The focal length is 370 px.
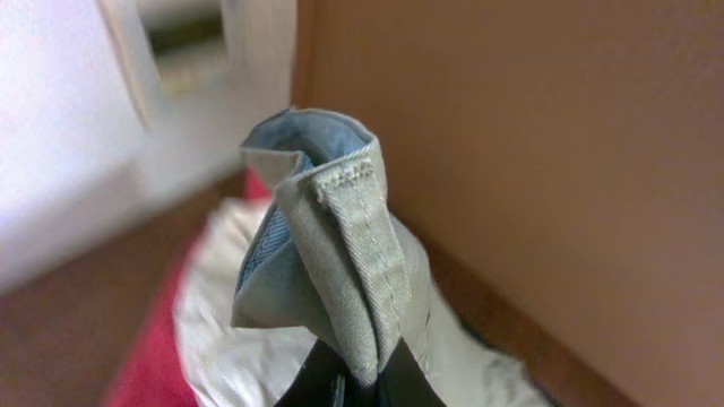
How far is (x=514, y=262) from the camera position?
0.460 metres

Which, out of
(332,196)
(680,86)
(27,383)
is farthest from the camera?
(27,383)

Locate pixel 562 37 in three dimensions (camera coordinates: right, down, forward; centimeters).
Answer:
(17.5, -14.1, 31.2)

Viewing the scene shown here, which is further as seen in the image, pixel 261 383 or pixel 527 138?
pixel 527 138

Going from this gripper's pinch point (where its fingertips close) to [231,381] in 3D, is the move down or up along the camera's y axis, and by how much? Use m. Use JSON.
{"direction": "down", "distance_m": 0.135}

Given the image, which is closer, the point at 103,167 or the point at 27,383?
the point at 27,383

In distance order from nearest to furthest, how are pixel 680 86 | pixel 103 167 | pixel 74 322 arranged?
pixel 680 86 → pixel 74 322 → pixel 103 167

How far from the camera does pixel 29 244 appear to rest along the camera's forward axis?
0.389m

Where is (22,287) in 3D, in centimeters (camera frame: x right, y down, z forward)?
(-35.5, 9.0, 38.3)

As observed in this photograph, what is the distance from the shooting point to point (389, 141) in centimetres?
50.1

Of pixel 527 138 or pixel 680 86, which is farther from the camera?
pixel 527 138

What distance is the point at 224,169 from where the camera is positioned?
0.538 metres

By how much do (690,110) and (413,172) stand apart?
0.940 ft

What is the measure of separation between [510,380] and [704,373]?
0.606ft

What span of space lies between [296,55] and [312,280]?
1.625ft

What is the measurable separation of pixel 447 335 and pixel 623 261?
0.664ft

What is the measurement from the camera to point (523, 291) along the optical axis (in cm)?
47.1

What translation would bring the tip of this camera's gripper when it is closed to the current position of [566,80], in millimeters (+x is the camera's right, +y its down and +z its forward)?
(185, -143, 230)

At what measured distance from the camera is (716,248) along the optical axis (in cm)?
31.2

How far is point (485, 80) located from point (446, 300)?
10.64 inches

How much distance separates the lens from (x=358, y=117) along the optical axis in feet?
1.697

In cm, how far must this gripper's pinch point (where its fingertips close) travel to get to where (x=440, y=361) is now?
36.2

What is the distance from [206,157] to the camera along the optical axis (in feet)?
1.679

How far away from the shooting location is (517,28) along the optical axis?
1.088 ft

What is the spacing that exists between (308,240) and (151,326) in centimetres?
37.8

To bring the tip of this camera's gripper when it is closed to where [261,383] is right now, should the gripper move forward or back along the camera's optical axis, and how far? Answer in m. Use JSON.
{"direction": "forward", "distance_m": 0.250}

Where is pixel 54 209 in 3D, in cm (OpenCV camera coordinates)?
(-32.3, 0.8, 38.6)
